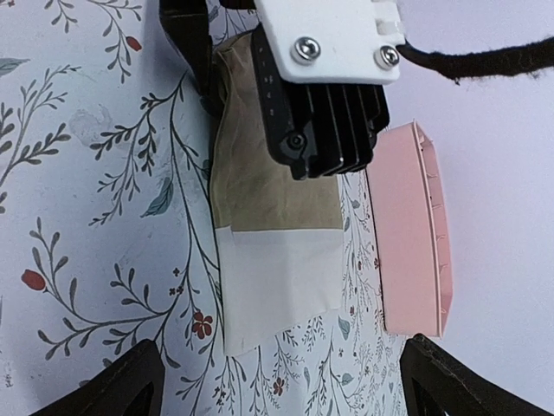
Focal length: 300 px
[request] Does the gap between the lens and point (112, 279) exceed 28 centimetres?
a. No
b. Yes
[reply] a.
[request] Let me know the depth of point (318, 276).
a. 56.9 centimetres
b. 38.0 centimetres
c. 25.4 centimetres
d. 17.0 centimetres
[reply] c.
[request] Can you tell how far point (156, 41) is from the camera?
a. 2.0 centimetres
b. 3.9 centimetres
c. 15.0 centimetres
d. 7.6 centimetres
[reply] c.
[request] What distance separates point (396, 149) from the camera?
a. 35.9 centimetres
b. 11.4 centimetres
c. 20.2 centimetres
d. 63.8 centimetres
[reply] a.
